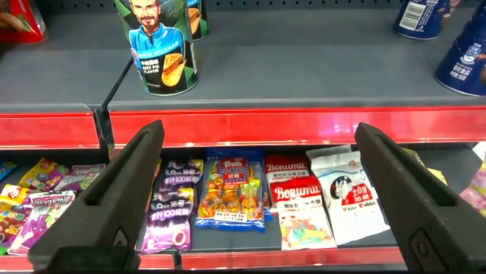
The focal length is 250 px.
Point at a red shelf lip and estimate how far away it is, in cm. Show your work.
Position in the image: (316, 125)
Edge pixels: (297, 108), (298, 144)
Size in pixels = sqrt((298 - 297)^2 + (144 - 108)^2) = 36 px
True size ≈ 3.9 cm
Depth = focal length * true size / size in pixels = 250 * 3.9 / 36 = 27.1 cm
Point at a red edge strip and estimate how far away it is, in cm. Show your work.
Position in the image: (33, 130)
Edge pixels: (49, 113), (49, 148)
Size in pixels = 148 - 113 = 35 px
True size ≈ 4.0 cm
Depth = focal length * true size / size in pixels = 250 * 4.0 / 35 = 28.6 cm
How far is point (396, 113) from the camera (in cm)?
26.2
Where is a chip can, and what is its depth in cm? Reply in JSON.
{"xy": [154, 18], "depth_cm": 22.0}
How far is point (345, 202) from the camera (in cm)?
60.2
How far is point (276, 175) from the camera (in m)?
0.670
